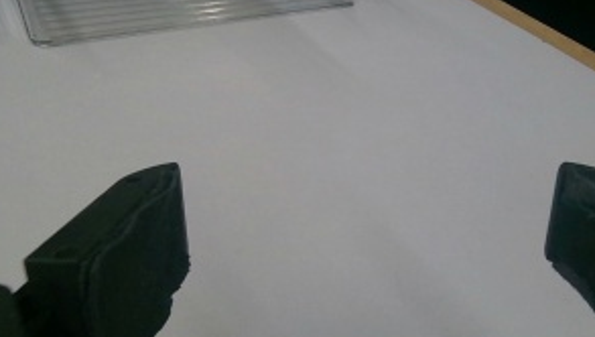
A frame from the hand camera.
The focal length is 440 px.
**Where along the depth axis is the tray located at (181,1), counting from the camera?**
33.6 cm.

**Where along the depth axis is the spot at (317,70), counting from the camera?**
29.9 cm.

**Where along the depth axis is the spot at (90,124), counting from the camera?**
23.0 cm.

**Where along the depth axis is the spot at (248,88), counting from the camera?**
27.2 cm.

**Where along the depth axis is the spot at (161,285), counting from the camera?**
8.1 cm.

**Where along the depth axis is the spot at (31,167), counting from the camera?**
20.6 cm.

